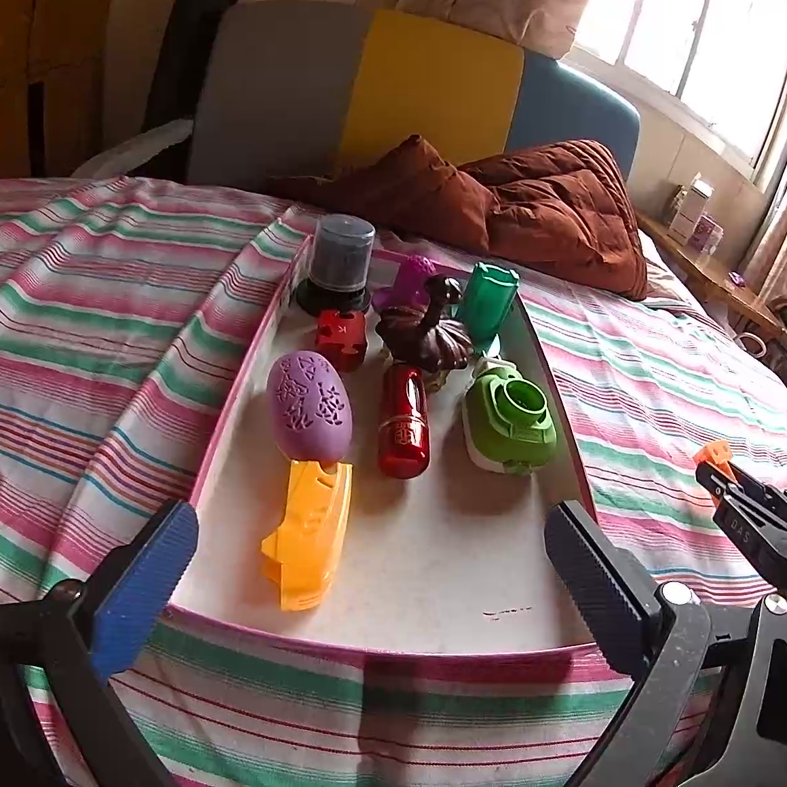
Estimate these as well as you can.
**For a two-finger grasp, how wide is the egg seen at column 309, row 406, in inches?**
It's about 1.6 in across.

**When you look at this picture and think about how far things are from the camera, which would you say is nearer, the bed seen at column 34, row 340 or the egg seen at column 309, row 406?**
The egg is closer to the camera.

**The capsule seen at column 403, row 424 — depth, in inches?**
Roughly 8.4 in.

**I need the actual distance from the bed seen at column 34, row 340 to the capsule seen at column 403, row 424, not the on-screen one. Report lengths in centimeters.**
About 26.8 cm apart.

